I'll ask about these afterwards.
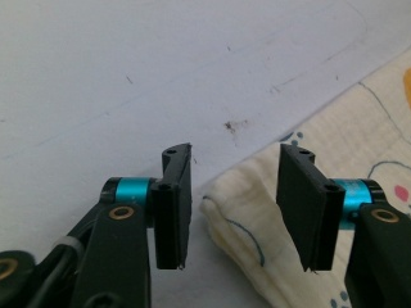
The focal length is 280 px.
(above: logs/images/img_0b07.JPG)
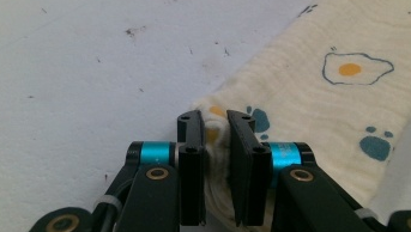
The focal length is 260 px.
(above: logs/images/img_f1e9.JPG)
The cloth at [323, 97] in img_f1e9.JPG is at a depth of 0.122 meters.
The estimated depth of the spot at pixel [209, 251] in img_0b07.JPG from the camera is 0.098 meters.
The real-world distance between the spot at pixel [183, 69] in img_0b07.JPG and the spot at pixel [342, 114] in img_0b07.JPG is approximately 0.091 meters.
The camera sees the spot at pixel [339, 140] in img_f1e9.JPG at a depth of 0.108 meters.
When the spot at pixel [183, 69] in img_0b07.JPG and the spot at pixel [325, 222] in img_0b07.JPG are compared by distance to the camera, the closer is the spot at pixel [325, 222] in img_0b07.JPG.
